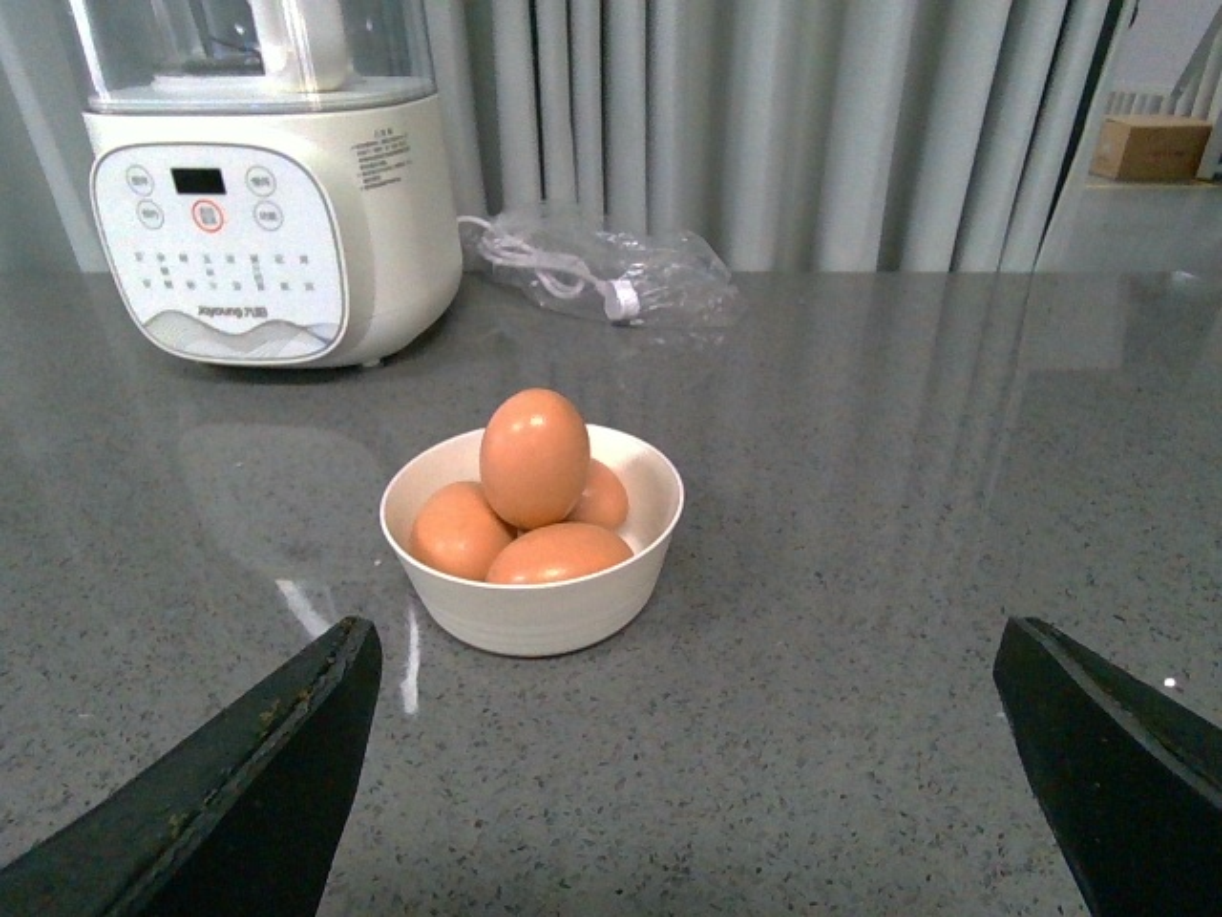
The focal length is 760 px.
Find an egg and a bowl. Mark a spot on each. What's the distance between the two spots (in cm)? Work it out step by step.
Egg: at (537, 438), depth ≈ 27.8 cm
Bowl: at (548, 619), depth ≈ 26.5 cm
Offset in the image plane ≈ 6.4 cm
Depth offset = 27.8 - 26.5 = 1.3 cm
Straight-line distance = √(offset in the image plane² + depth offset²) = √(6.4² + 1.3²) = 6.5 cm
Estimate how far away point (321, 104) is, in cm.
42.5
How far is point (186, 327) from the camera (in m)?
0.47
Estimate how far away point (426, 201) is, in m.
0.50
